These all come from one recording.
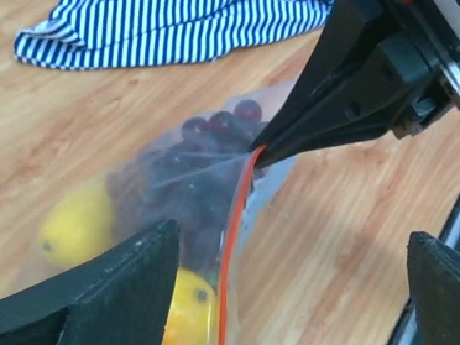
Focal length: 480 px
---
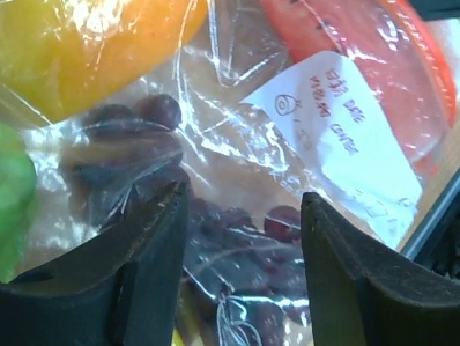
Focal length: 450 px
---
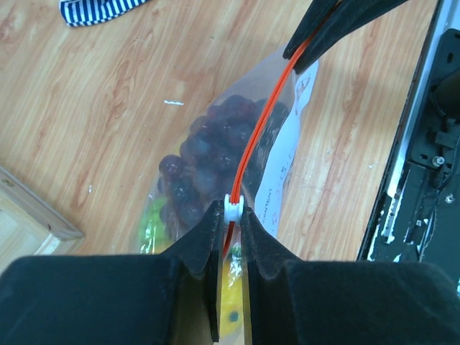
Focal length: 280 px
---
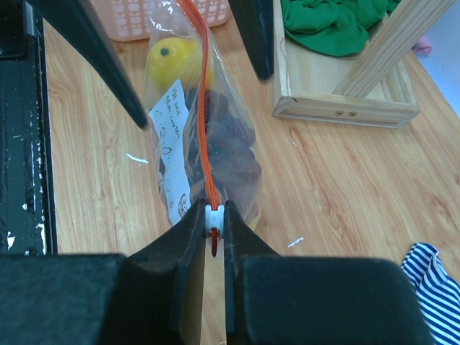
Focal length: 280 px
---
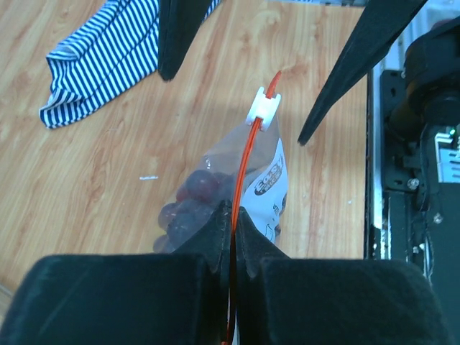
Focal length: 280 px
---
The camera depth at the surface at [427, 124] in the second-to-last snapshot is 51.8 centimetres.
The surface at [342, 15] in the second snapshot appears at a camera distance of 17.9 centimetres.
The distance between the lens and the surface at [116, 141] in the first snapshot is 50.6 centimetres.
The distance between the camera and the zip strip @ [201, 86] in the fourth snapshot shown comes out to 18.1 centimetres.
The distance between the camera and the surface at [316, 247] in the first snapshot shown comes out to 47.4 centimetres.
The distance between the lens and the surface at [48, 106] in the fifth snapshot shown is 40.2 centimetres.
